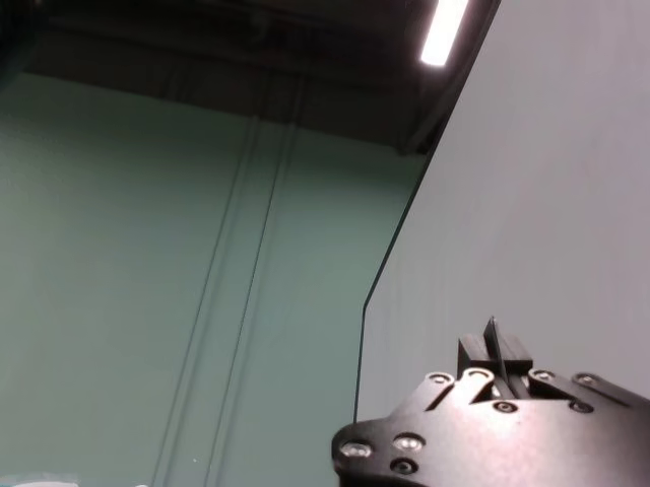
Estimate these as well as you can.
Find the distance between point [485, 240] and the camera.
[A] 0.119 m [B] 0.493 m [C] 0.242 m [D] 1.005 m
B
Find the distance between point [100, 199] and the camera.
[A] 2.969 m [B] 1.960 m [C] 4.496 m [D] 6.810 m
B
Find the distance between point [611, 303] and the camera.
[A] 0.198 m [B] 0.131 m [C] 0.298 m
C
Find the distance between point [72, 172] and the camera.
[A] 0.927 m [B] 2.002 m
B
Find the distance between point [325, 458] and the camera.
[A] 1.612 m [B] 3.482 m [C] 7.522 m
A
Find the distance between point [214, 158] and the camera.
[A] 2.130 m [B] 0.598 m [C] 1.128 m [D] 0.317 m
A
